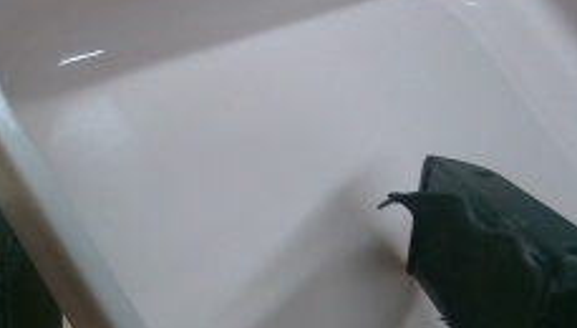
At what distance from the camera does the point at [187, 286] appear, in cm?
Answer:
Roughly 9.9 centimeters from the viewpoint.
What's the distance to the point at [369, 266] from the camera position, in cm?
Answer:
I'd say 12.8 centimeters.
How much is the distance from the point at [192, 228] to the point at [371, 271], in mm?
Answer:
About 45 millimeters, straight-line.
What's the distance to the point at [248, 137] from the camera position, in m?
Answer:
The depth is 0.127 meters.
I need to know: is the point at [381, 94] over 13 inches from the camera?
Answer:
No.
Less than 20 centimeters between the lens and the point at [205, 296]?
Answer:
Yes.
